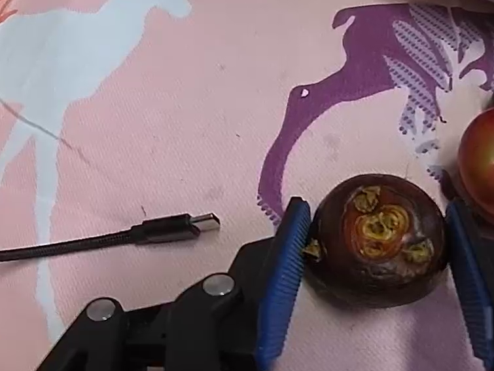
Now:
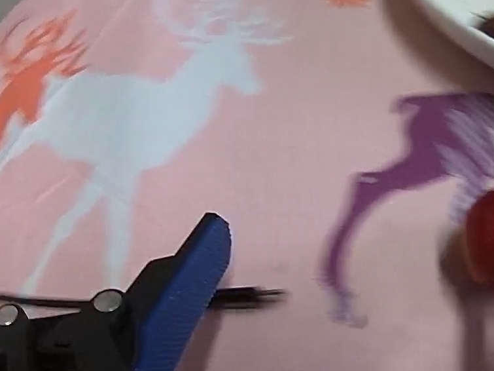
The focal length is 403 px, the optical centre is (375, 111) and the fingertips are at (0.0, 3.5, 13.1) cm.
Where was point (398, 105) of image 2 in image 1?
[339, 18]
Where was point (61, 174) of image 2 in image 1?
out of view
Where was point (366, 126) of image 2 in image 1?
[305, 41]
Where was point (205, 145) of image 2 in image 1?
[134, 71]
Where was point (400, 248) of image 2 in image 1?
[344, 163]
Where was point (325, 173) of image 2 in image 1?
[261, 90]
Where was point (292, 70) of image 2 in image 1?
out of view
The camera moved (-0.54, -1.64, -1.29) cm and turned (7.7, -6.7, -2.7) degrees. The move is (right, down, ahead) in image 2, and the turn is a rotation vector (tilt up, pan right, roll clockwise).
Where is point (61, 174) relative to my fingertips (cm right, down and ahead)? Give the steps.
Same point in image 1: out of view, so can't triangulate
Depth ≈ 14.6 cm
Right of the camera ≈ -14.9 cm
Down from the camera ≈ 2.9 cm
Offset = (right, down, depth) - fingertips = (-14.9, 2.9, 14.6) - (0.0, 3.5, 13.1) = (-14.9, -0.6, 1.5) cm
Is that point where the fingertips would close? no
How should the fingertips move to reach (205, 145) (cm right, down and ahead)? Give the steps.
Same point in image 1: (134, 71)
Lens distortion: too large to triangulate
Depth ≈ 17.5 cm
Right of the camera ≈ -7.9 cm
Down from the camera ≈ 1.6 cm
Offset = (right, down, depth) - fingertips = (-7.9, 1.6, 17.5) - (0.0, 3.5, 13.1) = (-7.9, -1.9, 4.4) cm
Is that point where the fingertips would close? no
